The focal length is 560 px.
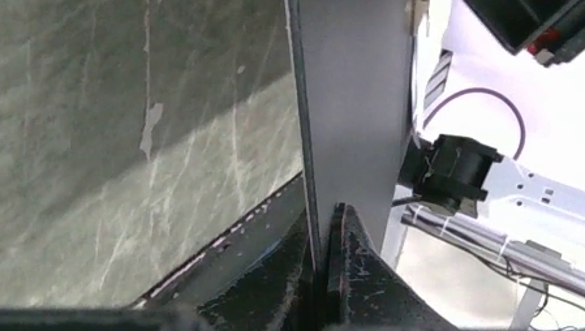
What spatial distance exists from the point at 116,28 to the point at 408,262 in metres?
0.903

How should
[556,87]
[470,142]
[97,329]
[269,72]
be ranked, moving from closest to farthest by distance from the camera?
1. [97,329]
2. [269,72]
3. [470,142]
4. [556,87]

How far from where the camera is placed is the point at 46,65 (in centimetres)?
25.1

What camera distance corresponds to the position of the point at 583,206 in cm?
55.5

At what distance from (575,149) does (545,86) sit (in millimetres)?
110

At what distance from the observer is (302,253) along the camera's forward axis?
0.106m

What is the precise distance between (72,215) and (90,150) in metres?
0.036

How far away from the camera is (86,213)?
0.309 metres

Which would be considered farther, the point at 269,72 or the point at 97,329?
the point at 269,72

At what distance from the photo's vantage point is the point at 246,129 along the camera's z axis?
419 millimetres

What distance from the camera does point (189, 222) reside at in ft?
1.313

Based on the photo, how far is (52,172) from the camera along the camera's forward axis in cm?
27.8

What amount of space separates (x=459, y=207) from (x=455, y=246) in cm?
40.6

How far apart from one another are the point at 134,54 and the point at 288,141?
0.701ft

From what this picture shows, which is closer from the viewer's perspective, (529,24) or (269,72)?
(529,24)

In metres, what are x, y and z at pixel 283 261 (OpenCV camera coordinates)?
(-0.001, 0.017, 0.101)

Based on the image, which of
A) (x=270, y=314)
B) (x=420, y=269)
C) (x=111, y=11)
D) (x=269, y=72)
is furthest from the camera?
(x=420, y=269)

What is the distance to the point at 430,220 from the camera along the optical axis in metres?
1.011

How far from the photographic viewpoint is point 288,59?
1.411 ft

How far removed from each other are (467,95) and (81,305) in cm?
72.8

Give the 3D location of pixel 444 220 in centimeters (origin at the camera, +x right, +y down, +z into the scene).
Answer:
(27.8, 10.0, 99.8)

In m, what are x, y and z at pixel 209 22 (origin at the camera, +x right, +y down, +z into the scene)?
(-0.047, -0.083, 0.332)
